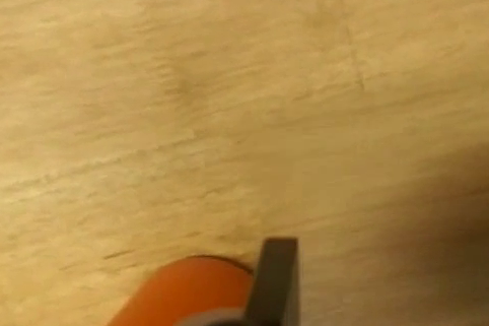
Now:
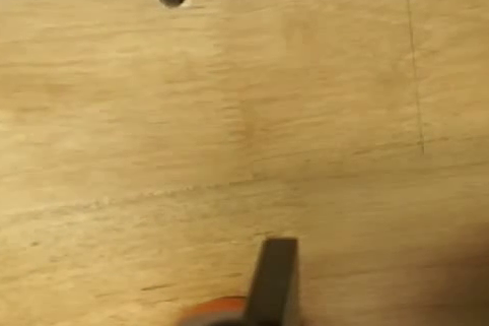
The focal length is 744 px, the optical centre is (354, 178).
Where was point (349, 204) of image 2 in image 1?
[295, 152]
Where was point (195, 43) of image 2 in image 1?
[116, 4]
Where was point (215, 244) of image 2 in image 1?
[168, 205]
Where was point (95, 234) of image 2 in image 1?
[49, 207]
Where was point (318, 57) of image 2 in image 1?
[242, 5]
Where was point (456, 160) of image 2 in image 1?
[397, 96]
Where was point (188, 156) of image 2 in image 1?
[127, 121]
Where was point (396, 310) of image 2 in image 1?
[357, 253]
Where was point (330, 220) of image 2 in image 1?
[279, 170]
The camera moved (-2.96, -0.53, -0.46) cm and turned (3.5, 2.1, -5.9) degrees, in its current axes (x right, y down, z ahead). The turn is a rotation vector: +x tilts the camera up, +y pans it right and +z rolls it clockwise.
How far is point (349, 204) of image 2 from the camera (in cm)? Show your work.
Match in image 1: (295, 152)
Lens distortion: small
Without the rotation = (295, 152) rotated by (-3.5, -2.1, 5.9) degrees = (268, 190)
Parallax in x = 268 - 349 = -81 px
Pixels from centre = 268 - 354 = -86 px
Depth = (focal length * move right - pixels from centre * move ahead) / parallax = (744 * (-2.96) - (-86) * (-0.46)) / (-81) = (-2202.24 - 39.56) / (-81) = -2241.8 / (-81) = 27.7 cm
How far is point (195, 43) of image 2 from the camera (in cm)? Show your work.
Match in image 1: (116, 4)
Lens distortion: small
Without the rotation = (116, 4) rotated by (-3.5, -2.1, 5.9) degrees = (106, 25)
Parallax in x = 106 - 195 = -89 px
Pixels from centre = 106 - 354 = -248 px
Depth = (focal length * move right - pixels from centre * move ahead) / parallax = (744 * (-2.96) - (-248) * (-0.46)) / (-89) = (-2202.24 - 114.08) / (-89) = -2316.32 / (-89) = 26.0 cm
